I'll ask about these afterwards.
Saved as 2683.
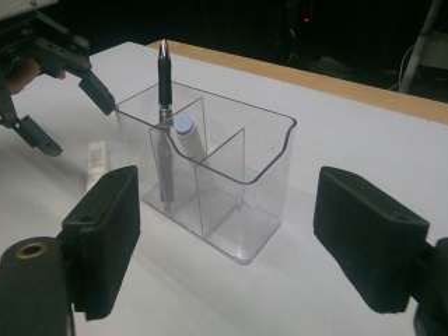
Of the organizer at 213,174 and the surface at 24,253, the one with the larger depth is the organizer at 213,174.
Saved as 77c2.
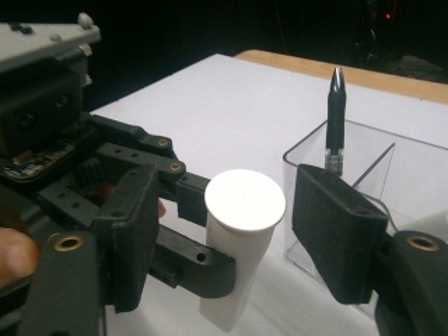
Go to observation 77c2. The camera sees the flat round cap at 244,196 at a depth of 10.3 centimetres.
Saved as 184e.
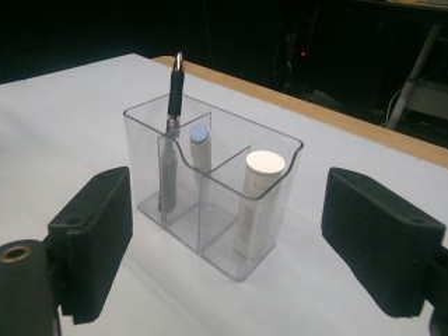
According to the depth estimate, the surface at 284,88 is 207.2 centimetres from the camera.
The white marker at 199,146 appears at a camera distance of 17.0 centimetres.
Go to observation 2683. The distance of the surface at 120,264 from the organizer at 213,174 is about 12.2 centimetres.
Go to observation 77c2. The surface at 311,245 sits 8.8 centimetres from the camera.
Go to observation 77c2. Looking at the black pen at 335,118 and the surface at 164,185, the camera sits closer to the surface at 164,185.
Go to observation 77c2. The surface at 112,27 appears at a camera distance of 95.0 centimetres.
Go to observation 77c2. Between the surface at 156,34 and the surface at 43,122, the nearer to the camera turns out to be the surface at 43,122.
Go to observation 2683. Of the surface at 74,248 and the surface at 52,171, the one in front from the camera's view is the surface at 74,248.
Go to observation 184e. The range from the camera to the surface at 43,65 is 97.6 centimetres.
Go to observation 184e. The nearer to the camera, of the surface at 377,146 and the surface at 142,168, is the surface at 142,168.
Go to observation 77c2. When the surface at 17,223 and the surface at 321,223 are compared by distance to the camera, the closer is the surface at 321,223.
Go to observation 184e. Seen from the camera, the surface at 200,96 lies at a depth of 52.6 centimetres.
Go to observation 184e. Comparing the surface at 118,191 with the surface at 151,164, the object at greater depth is the surface at 151,164.
